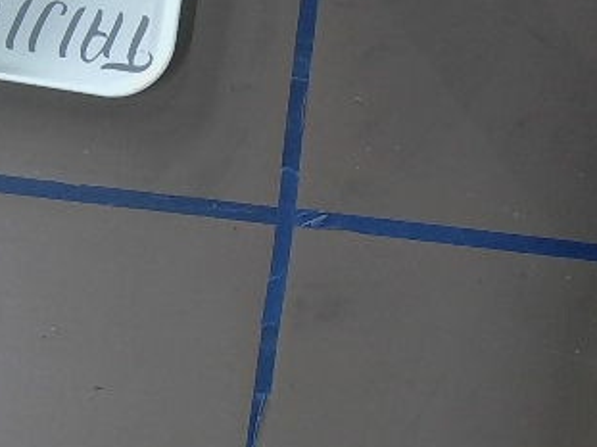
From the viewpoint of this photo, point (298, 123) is 49.6cm away.
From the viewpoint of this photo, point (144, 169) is 49.2cm away.
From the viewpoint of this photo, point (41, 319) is 49.1cm away.
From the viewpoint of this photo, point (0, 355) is 48.9cm away.
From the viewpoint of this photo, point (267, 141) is 49.5cm away.
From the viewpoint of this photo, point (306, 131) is 49.7cm away.
